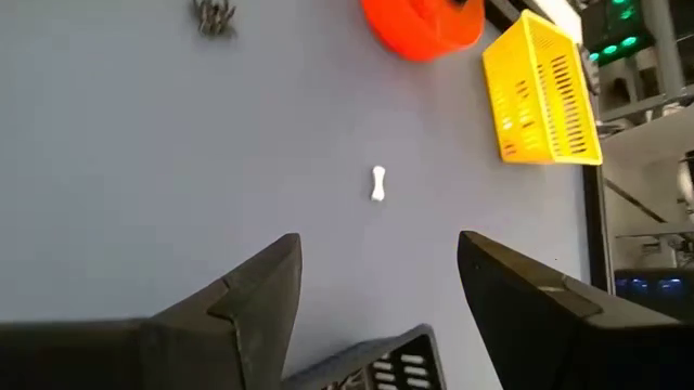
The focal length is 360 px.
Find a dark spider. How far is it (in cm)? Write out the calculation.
Pixel: (215, 16)
Edges: (196, 18), (231, 18)
Apparent span = 231 − 196 = 35 px
True span ≈ 2.0 cm
Depth = focal length × true span ÷ apparent span = 360 × 2.0 ÷ 35 = 20.6 cm
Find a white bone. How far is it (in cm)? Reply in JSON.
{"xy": [378, 183], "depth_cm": 25.9}
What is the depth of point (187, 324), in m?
0.06
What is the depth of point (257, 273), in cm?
7.8
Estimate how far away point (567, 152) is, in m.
0.40
